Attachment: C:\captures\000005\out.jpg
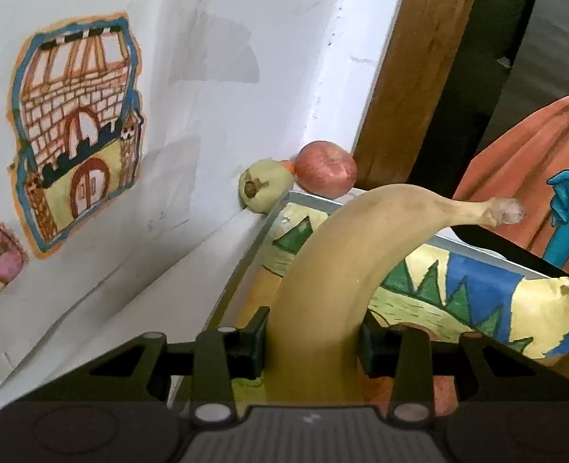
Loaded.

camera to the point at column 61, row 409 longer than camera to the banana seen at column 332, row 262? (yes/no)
No

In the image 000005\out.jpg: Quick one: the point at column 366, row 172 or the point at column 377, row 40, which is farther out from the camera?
The point at column 366, row 172

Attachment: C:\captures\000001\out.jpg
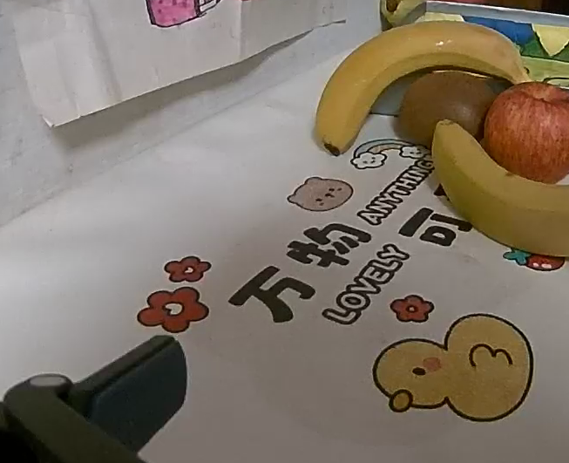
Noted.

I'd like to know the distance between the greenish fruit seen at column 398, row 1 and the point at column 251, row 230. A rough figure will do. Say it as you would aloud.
Forty-one centimetres

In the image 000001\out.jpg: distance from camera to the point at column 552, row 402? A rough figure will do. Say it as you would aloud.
Twenty-three centimetres

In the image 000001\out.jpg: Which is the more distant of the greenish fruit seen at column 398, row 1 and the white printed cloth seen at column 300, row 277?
The greenish fruit

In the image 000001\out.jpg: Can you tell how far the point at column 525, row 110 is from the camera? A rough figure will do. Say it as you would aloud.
Thirty-five centimetres

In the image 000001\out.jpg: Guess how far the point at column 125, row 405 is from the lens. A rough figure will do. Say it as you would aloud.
Eleven centimetres

